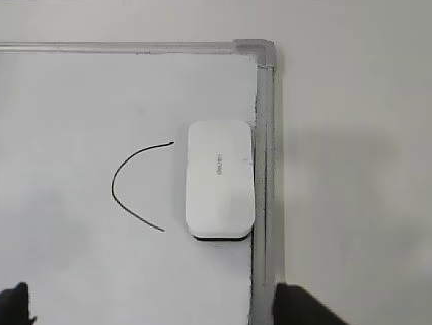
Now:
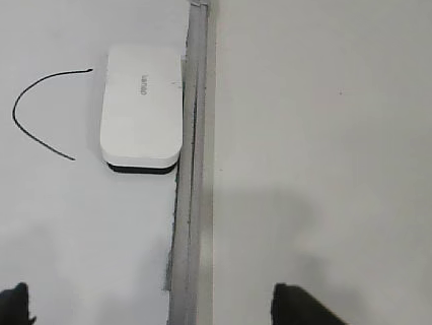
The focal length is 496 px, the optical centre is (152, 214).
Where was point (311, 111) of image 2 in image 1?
[373, 168]
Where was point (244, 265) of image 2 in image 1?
hidden
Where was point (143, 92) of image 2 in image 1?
[219, 172]
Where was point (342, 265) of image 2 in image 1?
[401, 321]
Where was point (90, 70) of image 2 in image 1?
[172, 143]
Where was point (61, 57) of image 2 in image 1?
[147, 132]
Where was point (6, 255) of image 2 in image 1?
[117, 318]
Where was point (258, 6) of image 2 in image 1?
[321, 61]
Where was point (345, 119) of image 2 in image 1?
[405, 175]
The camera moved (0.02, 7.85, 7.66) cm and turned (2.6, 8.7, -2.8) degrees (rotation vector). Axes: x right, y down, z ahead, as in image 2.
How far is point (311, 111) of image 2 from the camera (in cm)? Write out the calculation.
Match in image 1: (373, 168)
Lens distortion: small
With the camera's turn undone = (373, 168) rotated by (-2.6, -8.7, 2.8) degrees = (289, 201)
Parallax in y = 201 − 111 = 90 px
Pixels from centre = 201 − 214 = -13 px
Depth = (focal length × move down − pixels from centre × move ahead) / parallax = (496 × 7.85 − (-13) × 7.66) / 90 = (3893.6 − (-99.58)) / 90 = 3993.18 / 90 = 44.4 cm
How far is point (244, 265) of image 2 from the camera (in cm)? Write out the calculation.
Match in image 1: hidden, so can't triangulate
Depth ≈ 34.8 cm
